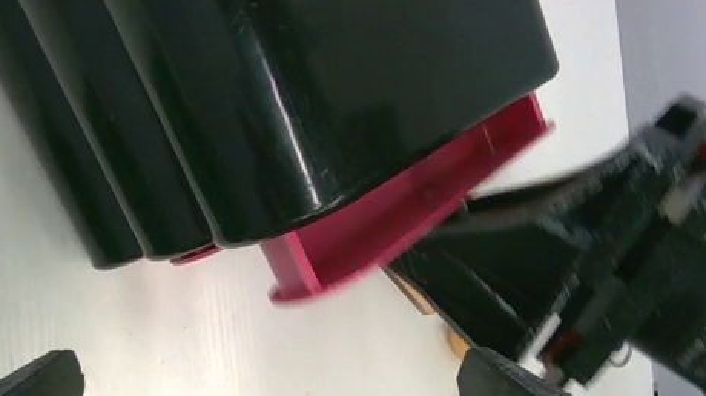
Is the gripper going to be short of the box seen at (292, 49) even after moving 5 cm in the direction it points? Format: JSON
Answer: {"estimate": true}
